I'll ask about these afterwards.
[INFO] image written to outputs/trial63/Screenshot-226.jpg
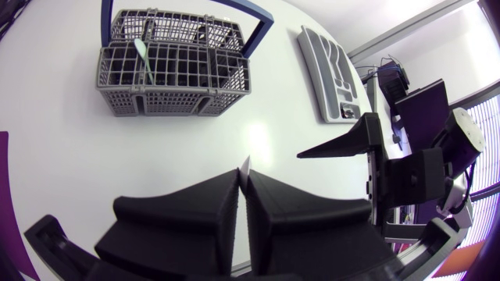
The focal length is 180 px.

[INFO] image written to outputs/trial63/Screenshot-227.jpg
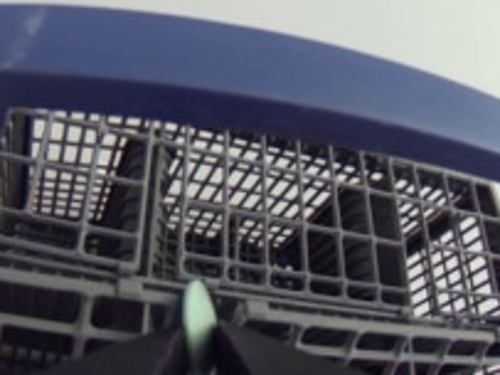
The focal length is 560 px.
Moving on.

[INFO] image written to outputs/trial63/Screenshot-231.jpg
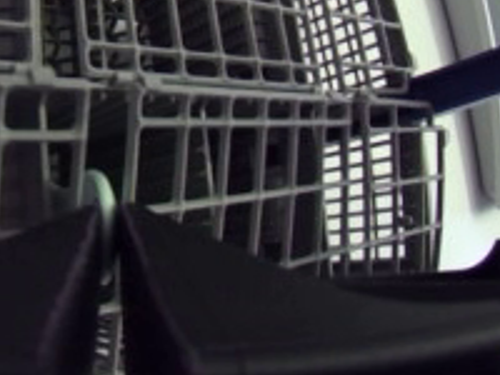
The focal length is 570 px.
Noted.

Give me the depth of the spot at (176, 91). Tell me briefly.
Roughly 14.6cm from the viewpoint.
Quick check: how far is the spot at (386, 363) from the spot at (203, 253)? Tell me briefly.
Looks like 4.0cm.
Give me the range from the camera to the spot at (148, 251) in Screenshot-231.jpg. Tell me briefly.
Roughly 8.0cm.
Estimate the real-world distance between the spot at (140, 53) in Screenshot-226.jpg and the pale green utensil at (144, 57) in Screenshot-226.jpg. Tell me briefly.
About 0.8cm, straight-line.
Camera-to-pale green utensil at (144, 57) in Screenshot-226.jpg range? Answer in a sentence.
The pale green utensil at (144, 57) in Screenshot-226.jpg sits about 19.1cm away.
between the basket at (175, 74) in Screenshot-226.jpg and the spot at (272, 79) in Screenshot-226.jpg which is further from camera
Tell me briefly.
the spot at (272, 79) in Screenshot-226.jpg
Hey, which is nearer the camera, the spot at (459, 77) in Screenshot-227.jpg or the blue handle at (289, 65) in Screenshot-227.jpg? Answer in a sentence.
The blue handle at (289, 65) in Screenshot-227.jpg is closer to the camera.
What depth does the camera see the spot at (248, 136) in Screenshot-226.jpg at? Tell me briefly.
About 37.6cm.
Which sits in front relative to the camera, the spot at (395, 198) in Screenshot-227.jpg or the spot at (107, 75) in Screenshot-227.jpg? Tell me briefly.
It's the spot at (107, 75) in Screenshot-227.jpg.
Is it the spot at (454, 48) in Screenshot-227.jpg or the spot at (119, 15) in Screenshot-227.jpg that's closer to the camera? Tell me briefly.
Looks like the spot at (119, 15) in Screenshot-227.jpg.
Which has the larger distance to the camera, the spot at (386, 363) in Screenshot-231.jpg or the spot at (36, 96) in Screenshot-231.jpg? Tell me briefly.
The spot at (36, 96) in Screenshot-231.jpg, I'd say.
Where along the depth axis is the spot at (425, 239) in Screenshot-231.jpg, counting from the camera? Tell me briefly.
22.4cm or so.
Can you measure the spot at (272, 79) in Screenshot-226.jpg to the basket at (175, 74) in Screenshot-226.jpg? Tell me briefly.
Straight line: 30.7cm.
